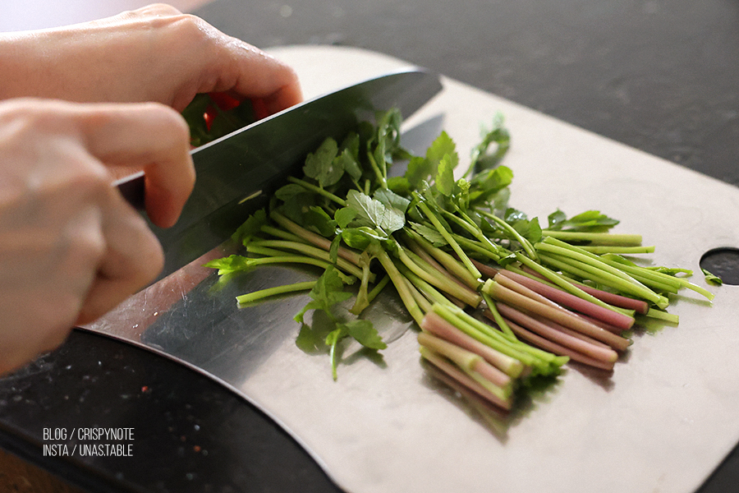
the green leaf seen at column 581, row 222 camera depth - 416 millimeters
the bunch of leafy greens aperture needed - 111 millimeters
the serrated leaf seen at column 374, row 213 depth from viewpoint - 386 millimeters
3D distance between the green leaf seen at column 581, row 222 and the green stem seen at column 312, row 253 - 130 millimeters
